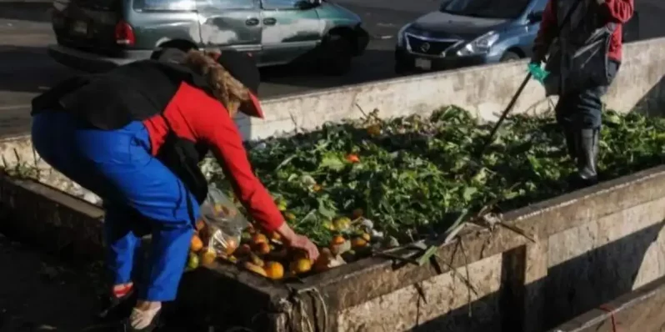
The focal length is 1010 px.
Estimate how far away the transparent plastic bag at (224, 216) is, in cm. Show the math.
Opposite edges: (219, 189), (219, 256)
True span ~ 35.9 cm
Span in pixels = 256 - 189 = 67 px
Depth = focal length * true span / span in pixels = 1010 * 35.9 / 67 = 541.2 cm
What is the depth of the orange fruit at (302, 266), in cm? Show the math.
Opposite edges: (290, 265), (311, 265)
True span ~ 10.1 cm
Span in pixels = 311 - 290 = 21 px
Depth = focal length * true span / span in pixels = 1010 * 10.1 / 21 = 485.8 cm
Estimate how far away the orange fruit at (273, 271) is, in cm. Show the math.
Opposite edges: (264, 270), (284, 270)
True span ~ 9.4 cm
Span in pixels = 284 - 264 = 20 px
Depth = focal length * true span / span in pixels = 1010 * 9.4 / 20 = 474.7 cm
